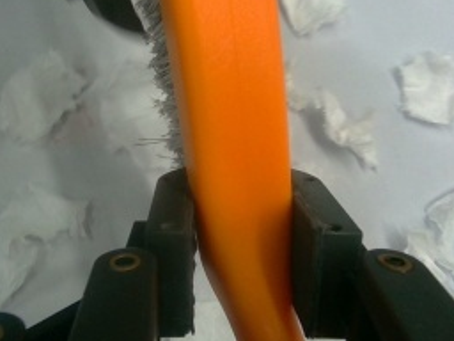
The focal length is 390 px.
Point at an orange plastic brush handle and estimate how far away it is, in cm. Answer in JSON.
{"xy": [219, 7], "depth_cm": 7.6}
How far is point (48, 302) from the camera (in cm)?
18.5
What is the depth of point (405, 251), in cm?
21.6
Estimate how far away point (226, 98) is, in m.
0.080
